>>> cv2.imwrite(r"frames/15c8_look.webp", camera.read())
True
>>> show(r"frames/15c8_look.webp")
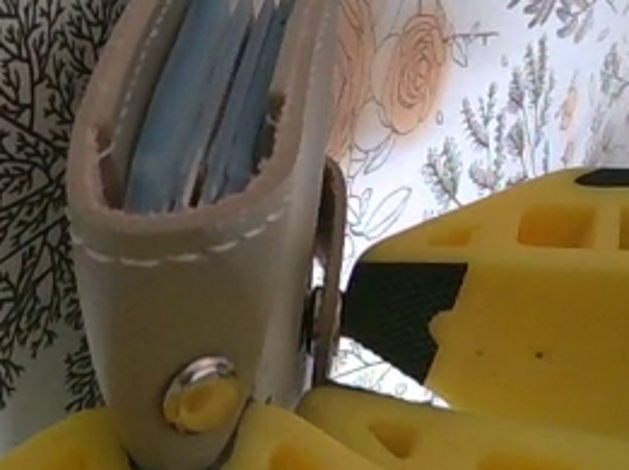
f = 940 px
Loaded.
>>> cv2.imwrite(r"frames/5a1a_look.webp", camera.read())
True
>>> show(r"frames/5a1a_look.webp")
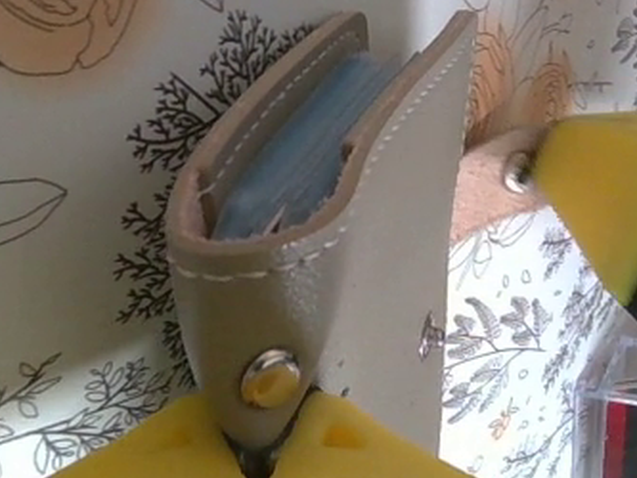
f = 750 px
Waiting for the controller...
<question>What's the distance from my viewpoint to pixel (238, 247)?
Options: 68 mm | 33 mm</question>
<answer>68 mm</answer>
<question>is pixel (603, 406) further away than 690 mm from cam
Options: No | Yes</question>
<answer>No</answer>
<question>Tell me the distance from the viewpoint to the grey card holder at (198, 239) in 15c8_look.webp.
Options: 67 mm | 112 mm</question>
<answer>67 mm</answer>
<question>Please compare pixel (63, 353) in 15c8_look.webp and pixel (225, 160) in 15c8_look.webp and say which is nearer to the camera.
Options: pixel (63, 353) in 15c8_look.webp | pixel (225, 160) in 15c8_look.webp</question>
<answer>pixel (225, 160) in 15c8_look.webp</answer>
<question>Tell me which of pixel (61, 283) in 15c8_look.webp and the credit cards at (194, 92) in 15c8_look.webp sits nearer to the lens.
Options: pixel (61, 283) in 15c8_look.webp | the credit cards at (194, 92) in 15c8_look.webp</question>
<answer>the credit cards at (194, 92) in 15c8_look.webp</answer>
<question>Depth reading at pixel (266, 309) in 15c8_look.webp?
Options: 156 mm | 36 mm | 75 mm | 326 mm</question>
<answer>75 mm</answer>
